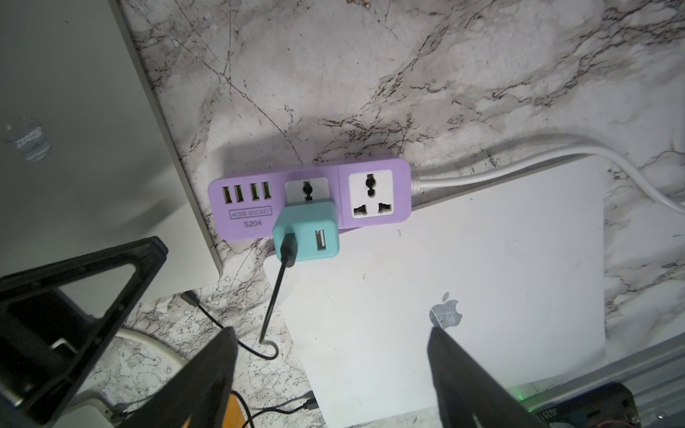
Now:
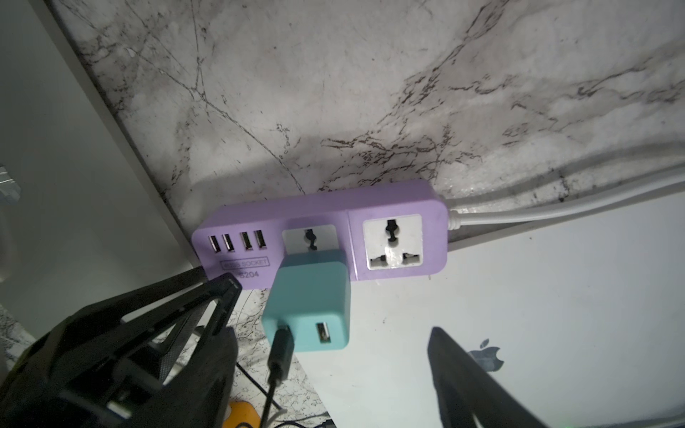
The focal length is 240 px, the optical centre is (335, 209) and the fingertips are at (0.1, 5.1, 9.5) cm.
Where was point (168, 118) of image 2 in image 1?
[196, 95]
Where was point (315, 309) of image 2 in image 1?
[314, 219]
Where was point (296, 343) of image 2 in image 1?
[299, 249]
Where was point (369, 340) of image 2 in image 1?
[351, 294]
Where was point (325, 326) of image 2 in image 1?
[322, 234]
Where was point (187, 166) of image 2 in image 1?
[206, 135]
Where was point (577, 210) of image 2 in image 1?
[501, 177]
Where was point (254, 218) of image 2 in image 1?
[262, 172]
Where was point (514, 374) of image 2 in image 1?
[472, 328]
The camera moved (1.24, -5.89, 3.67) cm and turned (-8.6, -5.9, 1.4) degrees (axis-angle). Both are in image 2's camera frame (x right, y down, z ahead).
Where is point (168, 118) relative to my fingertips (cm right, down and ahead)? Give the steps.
Match in image 1: (196, 95)
Lens distortion: small
Without the rotation = (196, 95) rotated by (8.6, 5.9, -1.4) degrees = (214, 59)
Shift in y = 59 − 118 = -59 px
Pixels from centre = 59 − 209 = -150 px
Depth = (focal length × move down − pixels from centre × move ahead) / shift = (240 × (-5.89) − (-150) × 3.67) / (-59) = (-1413.6 − (-550.5)) / (-59) = -863.1 / (-59) = 14.6 cm
Right of the camera ≈ -10.2 cm
Down from the camera ≈ -5.1 cm
From the fingertips = (right, down, depth) − fingertips = (-10.2, -5.1, 14.6) − (0.1, 5.1, 9.5) = (-10.3, -10.2, 5.1) cm
Would closing now pinch that exact spot? no
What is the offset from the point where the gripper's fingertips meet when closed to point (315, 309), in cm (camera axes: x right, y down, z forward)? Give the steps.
Match in image 1: (314, 219)
Lens distortion: small
Without the rotation = (314, 219) rotated by (8.6, 5.9, -1.4) degrees = (339, 183)
Shift in y = 183 − 309 = -126 px
Pixels from centre = 183 − 209 = -26 px
Depth = (focal length × move down − pixels from centre × move ahead) / shift = (240 × (-5.89) − (-26) × 3.67) / (-126) = (-1413.6 − (-95.42)) / (-126) = -1318.18 / (-126) = 10.5 cm
Right of the camera ≈ -0.9 cm
Down from the camera ≈ 4.1 cm
From the fingertips = (right, down, depth) − fingertips = (-0.9, 4.1, 10.5) − (0.1, 5.1, 9.5) = (-1.0, -1.0, 1.0) cm
Would closing now pinch that exact spot? maybe
